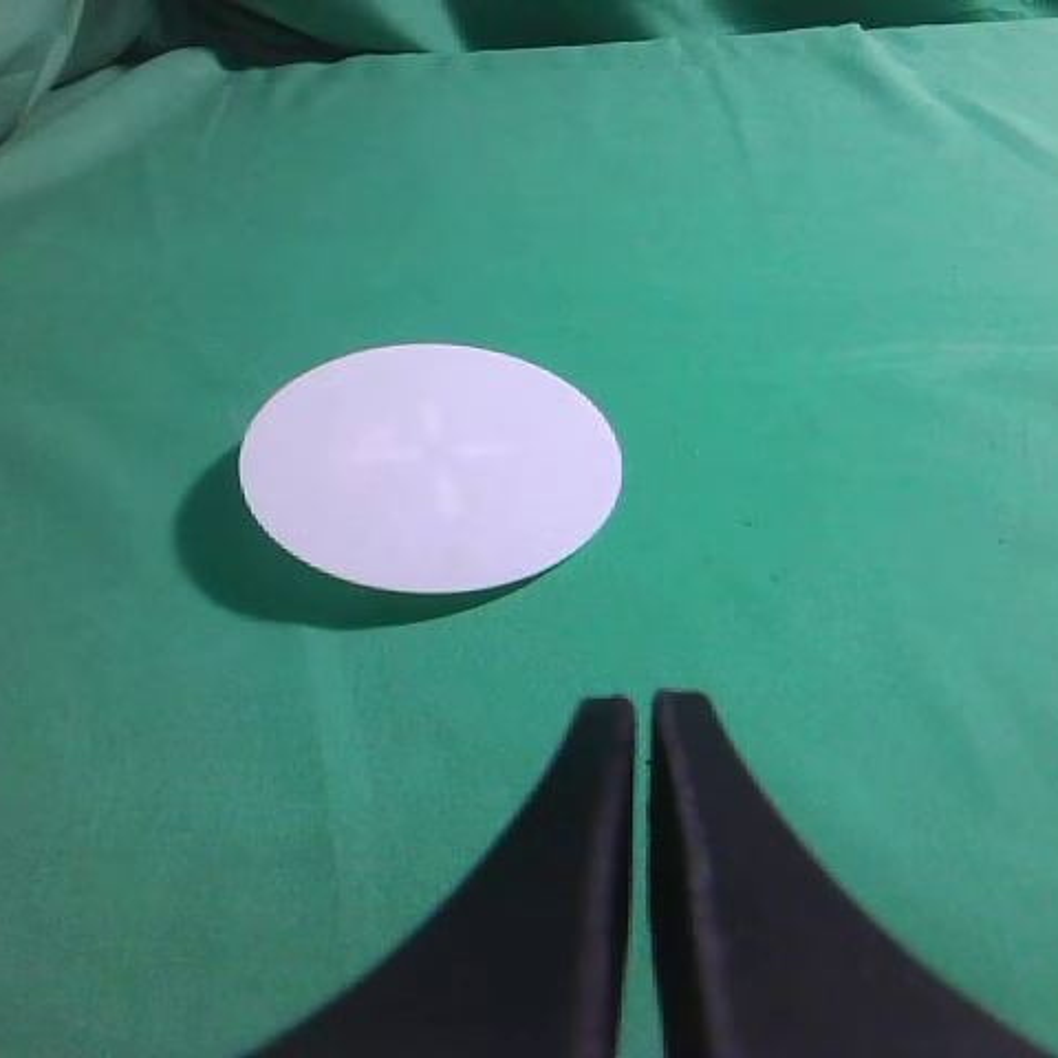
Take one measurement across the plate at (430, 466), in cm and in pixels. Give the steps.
True size ≈ 12.0 cm
Opposite edges: (239, 469), (622, 469)
Size in pixels = 622 - 239 = 383 px
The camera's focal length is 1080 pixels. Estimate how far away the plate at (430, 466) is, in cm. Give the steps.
Distance = focal length * true size / size in pixels = 1080 * 12.0 / 383 = 33.8 cm
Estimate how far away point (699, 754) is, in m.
0.100
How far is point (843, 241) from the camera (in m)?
0.471
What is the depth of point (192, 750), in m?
0.274
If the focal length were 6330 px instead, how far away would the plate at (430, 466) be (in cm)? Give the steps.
Distance = focal length * true size / size in pixels = 6330 * 12.0 / 383 = 198.3 cm
